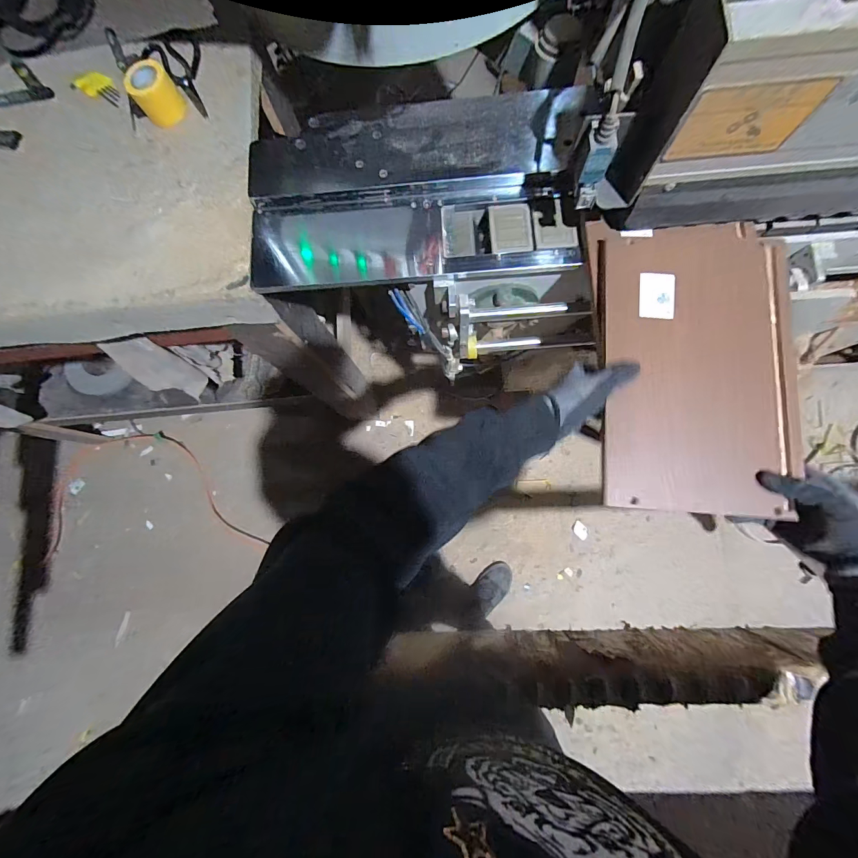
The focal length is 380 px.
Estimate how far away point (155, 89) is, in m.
0.569
